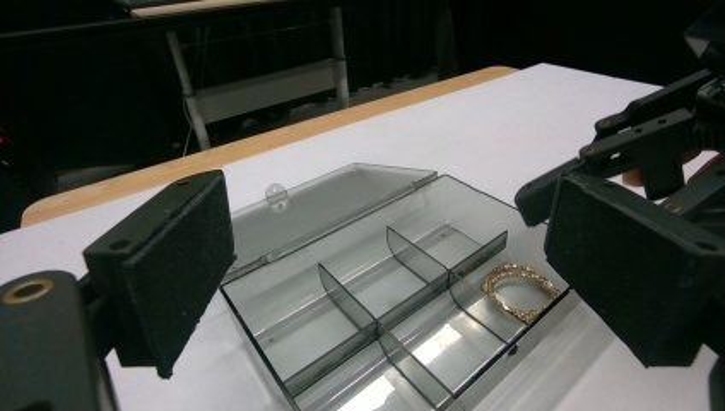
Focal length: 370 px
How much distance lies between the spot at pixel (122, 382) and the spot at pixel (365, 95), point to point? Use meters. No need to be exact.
2.62 meters.
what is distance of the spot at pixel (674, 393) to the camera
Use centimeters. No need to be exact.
19 centimeters.
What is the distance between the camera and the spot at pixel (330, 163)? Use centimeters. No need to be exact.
42 centimeters.
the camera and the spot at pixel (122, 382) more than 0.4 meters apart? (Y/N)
N.
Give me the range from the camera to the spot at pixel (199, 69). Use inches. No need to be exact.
77 inches.
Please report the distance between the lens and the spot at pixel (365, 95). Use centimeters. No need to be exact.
267 centimeters.
